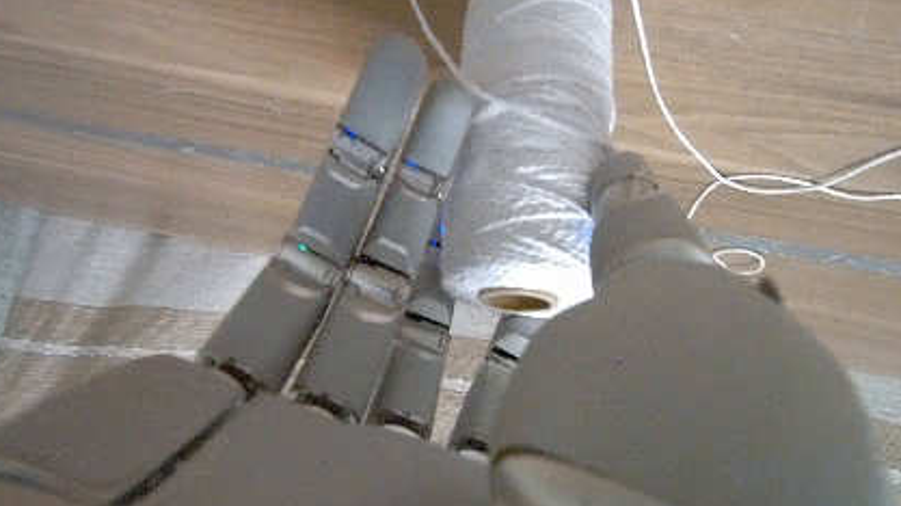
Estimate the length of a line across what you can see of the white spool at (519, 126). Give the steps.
Real size ≈ 3.0 cm
Edges: (472, 122), (605, 136)
Size in pixels = √((605 - 472)² + (136 - 122)²) = 134 px
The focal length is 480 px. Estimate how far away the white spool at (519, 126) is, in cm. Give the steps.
Depth = focal length · real size / size in pixels = 480 · 3.0 / 134 = 10.7 cm
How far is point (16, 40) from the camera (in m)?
0.249
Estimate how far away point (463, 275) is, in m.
0.114
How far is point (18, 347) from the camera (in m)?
0.570
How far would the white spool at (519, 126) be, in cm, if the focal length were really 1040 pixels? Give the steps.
Depth = focal length · real size / size in pixels = 1040 · 3.0 / 134 = 23.3 cm
